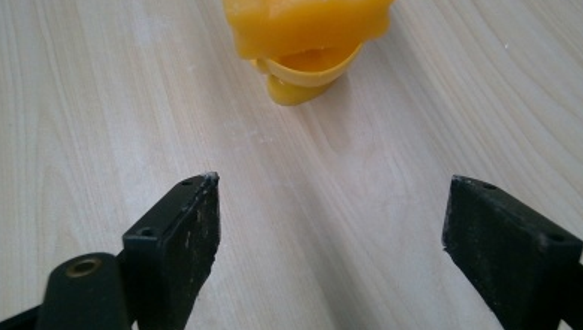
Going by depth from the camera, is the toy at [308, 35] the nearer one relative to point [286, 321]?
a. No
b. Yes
b.
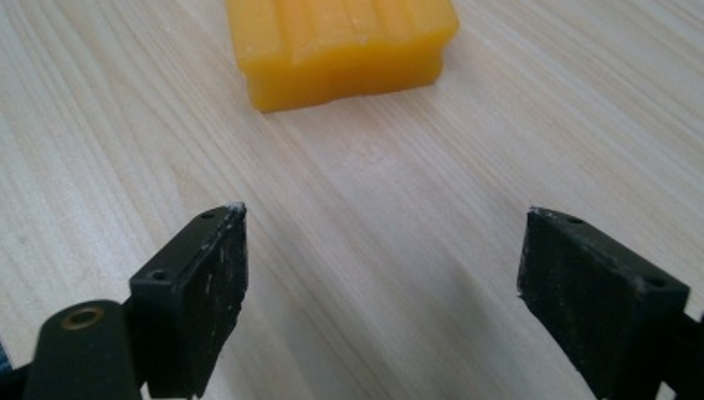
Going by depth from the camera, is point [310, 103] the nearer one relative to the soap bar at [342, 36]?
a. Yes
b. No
b.
